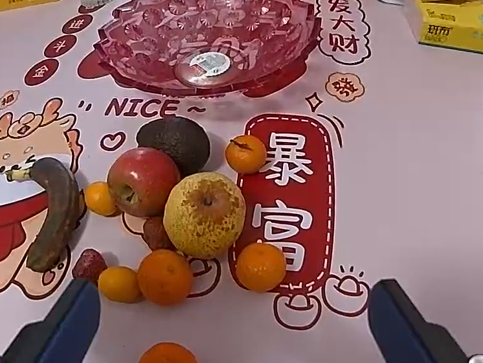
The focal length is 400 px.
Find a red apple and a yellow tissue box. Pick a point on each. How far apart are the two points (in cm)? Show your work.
Red apple: pixel (144, 175), depth ≈ 32.6 cm
Yellow tissue box: pixel (464, 26), depth ≈ 48.0 cm
Offset across the image ≈ 46.8 cm
Depth offset = 48.0 − 32.6 = 15.4 cm
Total distance = √(offset across the image² + depth offset²) = √(46.8² + 15.4²) = 49.3 cm
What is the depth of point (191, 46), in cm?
53.4
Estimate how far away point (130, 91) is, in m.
0.484
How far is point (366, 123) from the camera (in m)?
0.430
